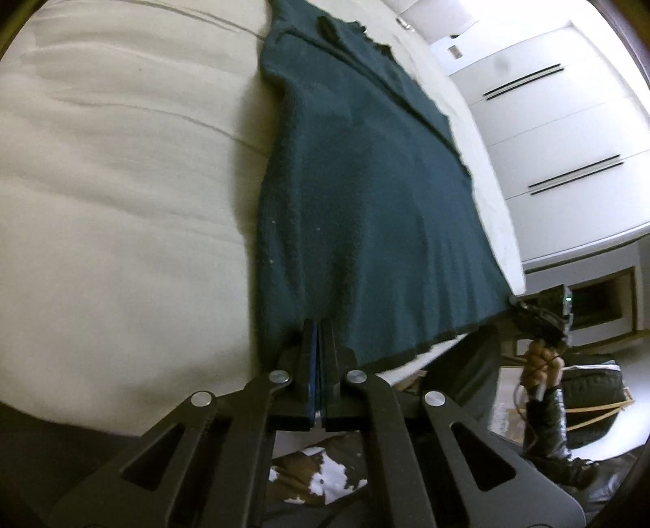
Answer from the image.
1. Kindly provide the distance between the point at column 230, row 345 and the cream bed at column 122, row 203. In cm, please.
8.1 cm
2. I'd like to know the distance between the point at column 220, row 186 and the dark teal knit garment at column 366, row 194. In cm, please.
10.8 cm
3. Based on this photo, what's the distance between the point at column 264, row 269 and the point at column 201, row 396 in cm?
7.2 cm
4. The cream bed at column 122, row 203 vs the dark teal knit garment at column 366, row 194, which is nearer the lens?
the cream bed
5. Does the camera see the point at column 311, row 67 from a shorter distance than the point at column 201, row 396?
no
